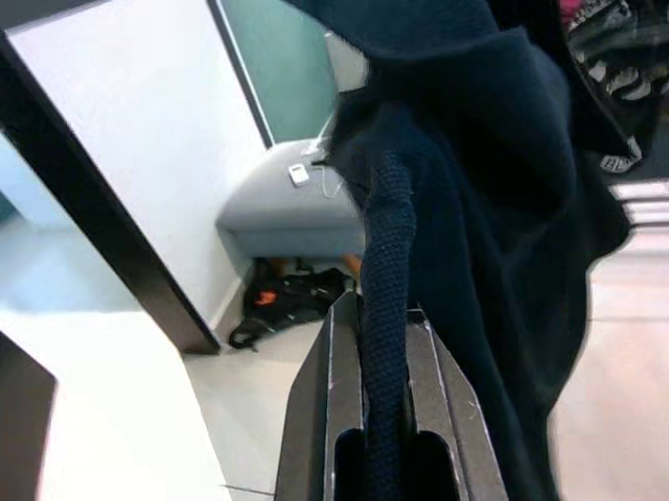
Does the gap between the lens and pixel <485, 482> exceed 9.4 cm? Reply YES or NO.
NO
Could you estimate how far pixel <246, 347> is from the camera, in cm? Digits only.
123.7
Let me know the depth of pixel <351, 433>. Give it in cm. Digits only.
6.2
